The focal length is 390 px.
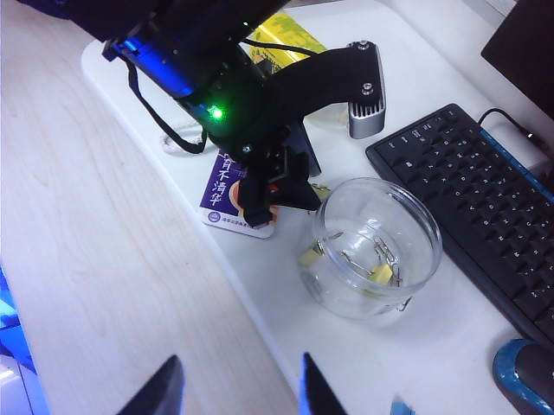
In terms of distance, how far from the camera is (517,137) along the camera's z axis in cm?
51.5

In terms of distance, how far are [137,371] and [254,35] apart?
35.2 centimetres

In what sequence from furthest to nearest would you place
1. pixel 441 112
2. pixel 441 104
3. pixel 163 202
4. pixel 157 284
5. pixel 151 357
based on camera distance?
pixel 441 104, pixel 441 112, pixel 163 202, pixel 157 284, pixel 151 357

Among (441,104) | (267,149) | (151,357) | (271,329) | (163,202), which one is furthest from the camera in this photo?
(441,104)

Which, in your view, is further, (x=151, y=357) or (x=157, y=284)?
(x=157, y=284)

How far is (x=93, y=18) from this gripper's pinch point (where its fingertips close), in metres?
0.18

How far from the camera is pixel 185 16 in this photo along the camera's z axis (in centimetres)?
20.7

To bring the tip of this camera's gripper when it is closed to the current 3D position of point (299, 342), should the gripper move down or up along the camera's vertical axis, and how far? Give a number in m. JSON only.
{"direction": "down", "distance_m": 0.068}

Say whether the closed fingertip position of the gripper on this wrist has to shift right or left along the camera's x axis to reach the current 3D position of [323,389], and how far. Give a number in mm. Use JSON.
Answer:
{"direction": "right", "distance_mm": 18}

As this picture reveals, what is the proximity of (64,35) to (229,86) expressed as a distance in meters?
0.38

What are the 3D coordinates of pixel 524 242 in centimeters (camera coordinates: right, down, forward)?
(23.1, 3.5, 37.7)

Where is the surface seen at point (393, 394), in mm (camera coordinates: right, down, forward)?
(84, 142, 298)

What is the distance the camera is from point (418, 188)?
393mm

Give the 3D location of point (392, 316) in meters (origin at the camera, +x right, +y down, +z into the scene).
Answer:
(0.093, 0.093, 0.333)

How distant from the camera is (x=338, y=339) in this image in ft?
1.02

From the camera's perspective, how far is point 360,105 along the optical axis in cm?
24.9

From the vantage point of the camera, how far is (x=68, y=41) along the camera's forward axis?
49.8 centimetres

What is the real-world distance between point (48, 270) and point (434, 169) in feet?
1.24

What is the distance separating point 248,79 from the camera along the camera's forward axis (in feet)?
0.83

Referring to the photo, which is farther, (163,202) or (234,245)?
(163,202)

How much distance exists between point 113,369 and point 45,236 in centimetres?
13.9

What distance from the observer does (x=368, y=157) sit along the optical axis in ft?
1.38

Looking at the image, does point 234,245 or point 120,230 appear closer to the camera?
point 234,245

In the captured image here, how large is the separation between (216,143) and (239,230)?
0.09 meters

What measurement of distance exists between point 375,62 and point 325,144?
0.582 ft

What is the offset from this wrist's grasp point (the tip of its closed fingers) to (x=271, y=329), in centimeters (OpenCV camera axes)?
(0.1, 5.9, 20.9)

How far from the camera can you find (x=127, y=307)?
344 millimetres
